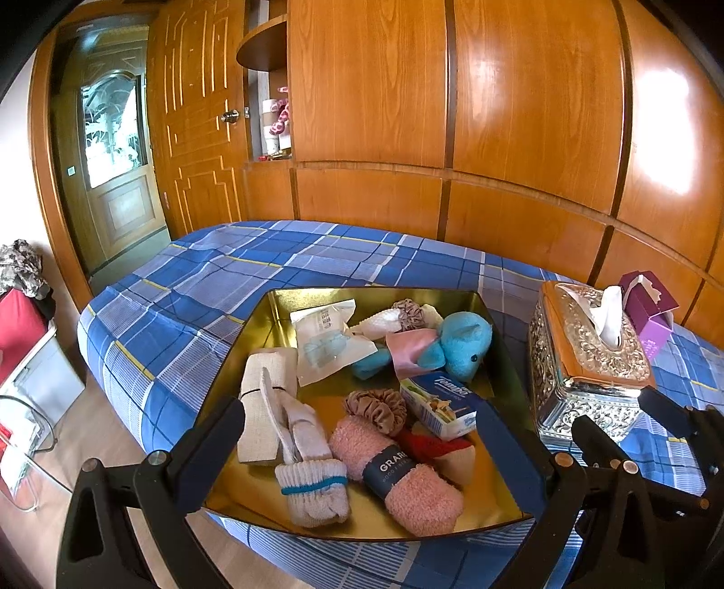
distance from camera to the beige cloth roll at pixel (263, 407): 0.210 metres.
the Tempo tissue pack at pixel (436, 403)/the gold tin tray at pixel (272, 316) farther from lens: The gold tin tray.
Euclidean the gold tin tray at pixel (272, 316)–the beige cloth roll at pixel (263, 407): 0.171 metres.
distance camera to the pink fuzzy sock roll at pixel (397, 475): 0.170 metres.
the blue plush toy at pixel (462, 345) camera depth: 0.260 metres.
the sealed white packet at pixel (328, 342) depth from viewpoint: 0.279 metres.
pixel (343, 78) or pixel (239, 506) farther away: Pixel (343, 78).
